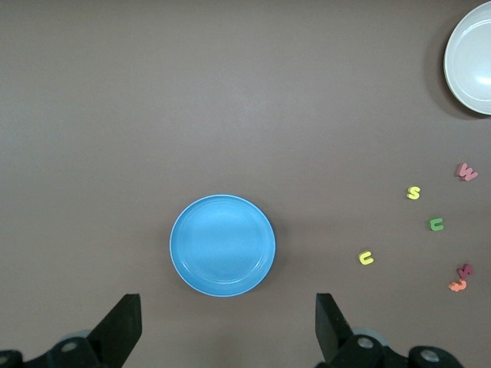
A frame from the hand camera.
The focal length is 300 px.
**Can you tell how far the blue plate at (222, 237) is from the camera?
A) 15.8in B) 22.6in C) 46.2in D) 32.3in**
B

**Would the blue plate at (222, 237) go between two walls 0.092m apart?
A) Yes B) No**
B

